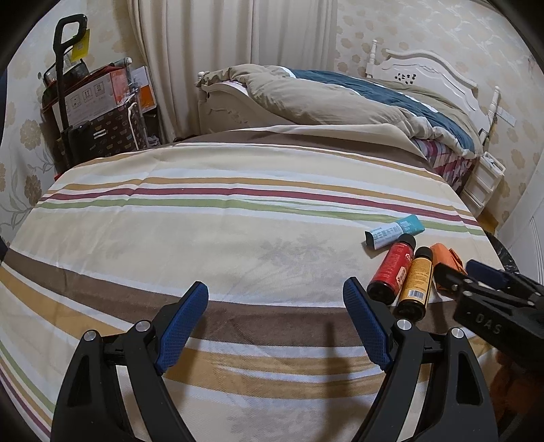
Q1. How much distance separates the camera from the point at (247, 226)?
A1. Around 18.1 cm

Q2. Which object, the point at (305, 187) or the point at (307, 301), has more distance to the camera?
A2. The point at (305, 187)

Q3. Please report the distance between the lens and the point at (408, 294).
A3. Around 11.7 cm

